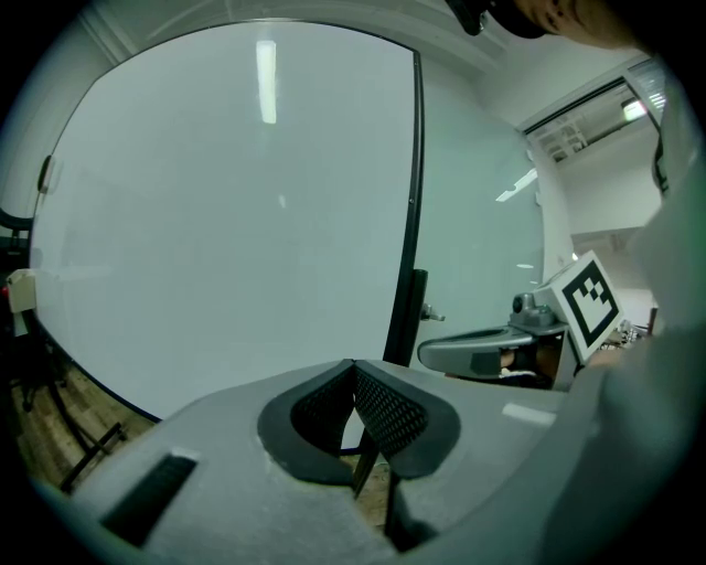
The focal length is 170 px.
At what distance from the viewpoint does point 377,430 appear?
0.242ft

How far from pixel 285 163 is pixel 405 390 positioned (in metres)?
0.237

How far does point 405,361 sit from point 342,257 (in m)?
0.165

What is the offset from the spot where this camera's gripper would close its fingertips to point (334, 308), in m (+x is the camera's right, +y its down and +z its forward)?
(-0.030, -0.020, 0.082)

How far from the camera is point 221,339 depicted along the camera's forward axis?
163 mm

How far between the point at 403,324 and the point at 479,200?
0.848 meters

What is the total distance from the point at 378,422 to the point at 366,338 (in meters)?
0.131

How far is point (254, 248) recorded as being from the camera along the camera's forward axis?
0.166 m

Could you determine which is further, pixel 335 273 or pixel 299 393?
pixel 335 273

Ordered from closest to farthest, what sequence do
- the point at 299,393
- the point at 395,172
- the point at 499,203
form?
the point at 299,393 < the point at 395,172 < the point at 499,203

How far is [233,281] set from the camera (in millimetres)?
164

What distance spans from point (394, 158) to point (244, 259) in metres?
0.231

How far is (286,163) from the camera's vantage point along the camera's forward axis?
166 mm

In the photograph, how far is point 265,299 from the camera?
0.567ft

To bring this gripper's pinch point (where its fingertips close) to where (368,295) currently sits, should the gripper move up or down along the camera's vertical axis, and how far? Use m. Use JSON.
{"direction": "up", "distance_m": 0.035}

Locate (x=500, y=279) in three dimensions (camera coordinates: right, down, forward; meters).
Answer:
(0.719, -0.001, 0.660)

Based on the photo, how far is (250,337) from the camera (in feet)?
0.562

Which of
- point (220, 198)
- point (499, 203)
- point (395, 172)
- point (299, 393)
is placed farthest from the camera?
point (499, 203)

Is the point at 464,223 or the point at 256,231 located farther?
the point at 464,223

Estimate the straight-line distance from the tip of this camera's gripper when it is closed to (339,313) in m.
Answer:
0.088

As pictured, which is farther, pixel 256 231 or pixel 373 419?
pixel 256 231

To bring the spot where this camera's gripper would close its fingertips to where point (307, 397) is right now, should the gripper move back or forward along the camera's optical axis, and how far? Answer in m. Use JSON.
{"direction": "back", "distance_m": 0.047}

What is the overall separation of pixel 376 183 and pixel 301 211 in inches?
3.94

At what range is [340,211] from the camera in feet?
0.608

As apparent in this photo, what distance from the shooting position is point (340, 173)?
0.182m

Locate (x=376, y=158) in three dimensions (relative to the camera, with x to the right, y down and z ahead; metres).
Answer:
(0.031, -0.161, 0.191)

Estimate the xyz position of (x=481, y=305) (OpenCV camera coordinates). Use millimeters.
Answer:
(596, 118, 659)
